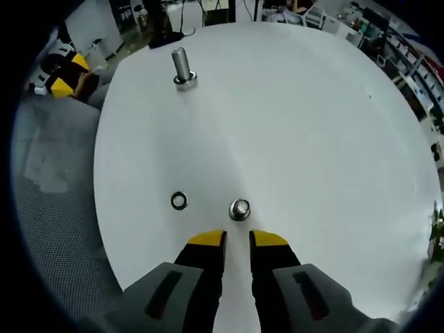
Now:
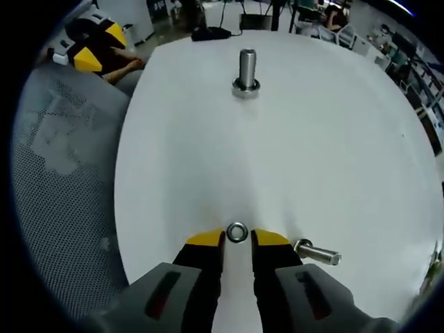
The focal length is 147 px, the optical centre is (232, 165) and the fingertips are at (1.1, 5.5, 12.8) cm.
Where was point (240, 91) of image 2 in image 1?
[180, 85]
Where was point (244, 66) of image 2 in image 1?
[178, 63]
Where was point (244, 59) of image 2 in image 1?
[176, 57]
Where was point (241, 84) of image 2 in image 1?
[181, 79]
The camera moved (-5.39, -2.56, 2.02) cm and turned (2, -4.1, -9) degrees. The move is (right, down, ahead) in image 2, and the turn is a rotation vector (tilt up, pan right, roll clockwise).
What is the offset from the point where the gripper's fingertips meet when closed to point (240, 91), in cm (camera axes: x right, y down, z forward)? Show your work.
Match in image 1: (180, 85)
Lens distortion: too large to triangulate
Depth by eye: about 17.3 cm
Right of the camera: about 1.0 cm
Down from the camera: about -9.6 cm
From the fingertips = (right, down, depth) - fingertips = (1.0, -9.6, 17.3) - (1.1, 5.5, 12.8) = (-0.1, -15.1, 4.5) cm
Is that point where the fingertips would close? no
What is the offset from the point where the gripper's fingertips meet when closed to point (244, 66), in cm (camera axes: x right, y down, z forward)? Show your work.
Match in image 1: (178, 63)
Lens distortion: too large to triangulate
Depth by eye: about 14.3 cm
Right of the camera: about 1.4 cm
Down from the camera: about -11.7 cm
From the fingertips = (right, down, depth) - fingertips = (1.4, -11.7, 14.3) - (1.1, 5.5, 12.8) = (0.3, -17.2, 1.5) cm
Is that point where the fingertips would close? no
